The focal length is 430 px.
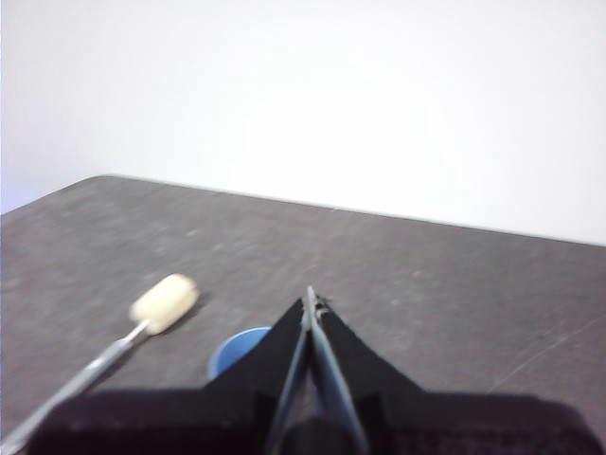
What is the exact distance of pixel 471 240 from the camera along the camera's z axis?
763mm

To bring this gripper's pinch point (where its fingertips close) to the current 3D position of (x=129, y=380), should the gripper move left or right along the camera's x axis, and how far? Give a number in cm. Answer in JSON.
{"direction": "left", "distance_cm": 20.6}

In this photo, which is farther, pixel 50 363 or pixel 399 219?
pixel 399 219

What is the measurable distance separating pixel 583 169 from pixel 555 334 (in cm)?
29.5

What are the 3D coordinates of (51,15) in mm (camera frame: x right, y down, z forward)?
(-549, -446, 904)

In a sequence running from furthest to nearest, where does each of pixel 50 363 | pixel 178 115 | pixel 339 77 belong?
1. pixel 178 115
2. pixel 339 77
3. pixel 50 363

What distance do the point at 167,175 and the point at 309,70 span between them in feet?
1.450

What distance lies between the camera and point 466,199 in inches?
30.56

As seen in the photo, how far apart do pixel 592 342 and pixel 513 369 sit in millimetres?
119

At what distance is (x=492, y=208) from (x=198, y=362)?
0.561 meters

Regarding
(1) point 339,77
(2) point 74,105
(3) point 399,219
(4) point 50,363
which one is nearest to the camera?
(4) point 50,363

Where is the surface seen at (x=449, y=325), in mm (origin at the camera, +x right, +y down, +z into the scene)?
(182, 131, 564)

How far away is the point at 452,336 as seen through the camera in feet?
1.783

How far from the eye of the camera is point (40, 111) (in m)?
1.045

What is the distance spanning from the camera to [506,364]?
0.502m

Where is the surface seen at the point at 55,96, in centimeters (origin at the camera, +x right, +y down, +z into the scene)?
(-59.8, -30.5, 100.5)

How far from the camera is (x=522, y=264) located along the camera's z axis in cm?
68.7

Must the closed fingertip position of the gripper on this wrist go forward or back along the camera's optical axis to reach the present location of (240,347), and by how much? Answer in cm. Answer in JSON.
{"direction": "forward", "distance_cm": 26.8}

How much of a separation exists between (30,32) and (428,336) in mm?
1036

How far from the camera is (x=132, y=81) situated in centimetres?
91.1

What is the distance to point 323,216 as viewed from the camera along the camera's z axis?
857mm

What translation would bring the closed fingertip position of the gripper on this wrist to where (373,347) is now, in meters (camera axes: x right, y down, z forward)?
(0.078, 0.125, 0.397)

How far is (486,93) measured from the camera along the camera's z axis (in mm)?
681

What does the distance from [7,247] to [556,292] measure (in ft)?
2.947

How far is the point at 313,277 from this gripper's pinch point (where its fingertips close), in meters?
0.536

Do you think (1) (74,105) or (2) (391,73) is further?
(1) (74,105)

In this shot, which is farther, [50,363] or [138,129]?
[138,129]
